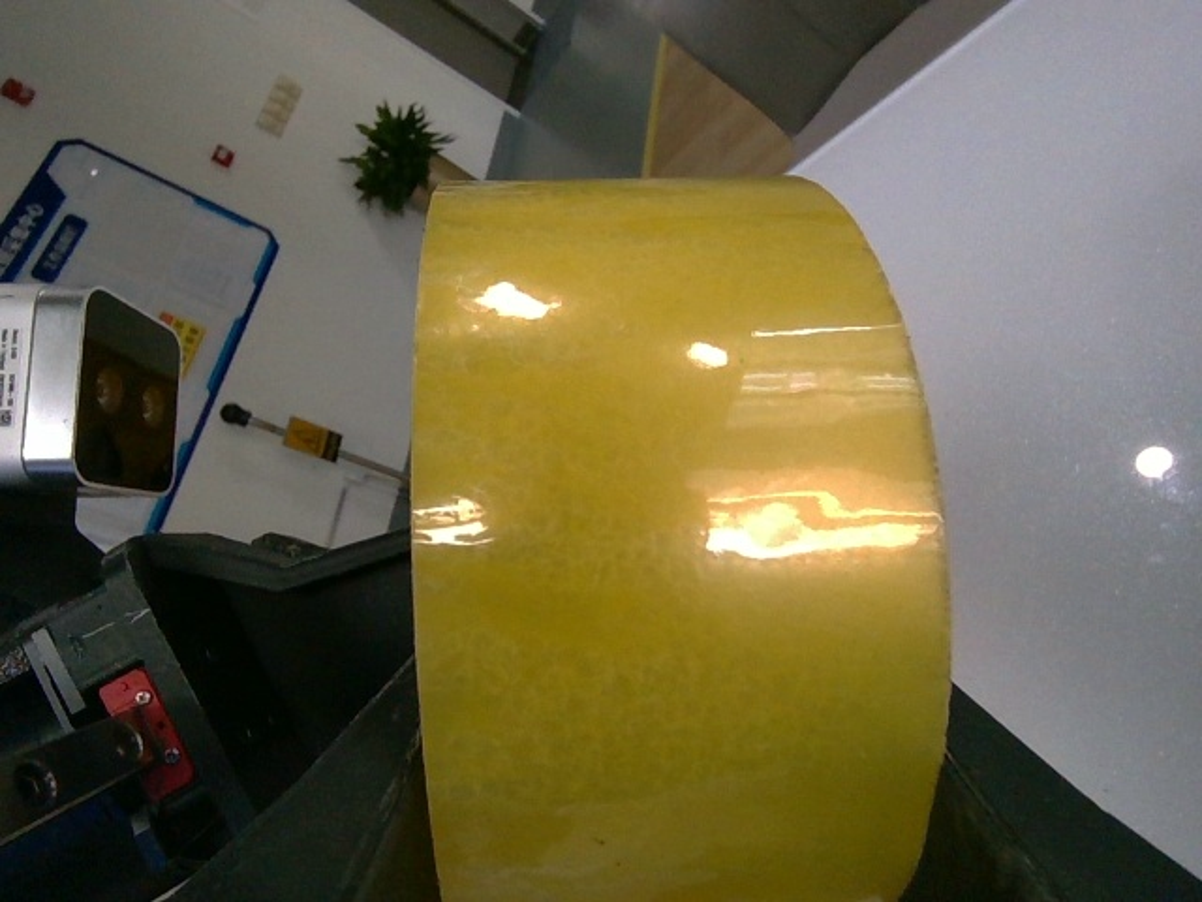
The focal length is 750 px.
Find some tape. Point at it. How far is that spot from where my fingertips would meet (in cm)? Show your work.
Where the fingertips would meet: at (659, 627), depth: about 10.0 cm
Tape: at (682, 583), depth: about 6.2 cm
Ahead = object depth - fingertip depth = 6.2 - 10.0 = -3.8 cm
Right of the fingertips: about -0.1 cm
Down from the fingertips: about -1.2 cm
Distance = sqrt(ahead^2 + right^2 + down^2) = sqrt((-3.8)^2 + (-0.1)^2 + (-1.2)^2) = 4.0 cm
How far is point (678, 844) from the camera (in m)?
0.065
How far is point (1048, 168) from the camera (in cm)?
43.9
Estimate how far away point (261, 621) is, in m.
0.135
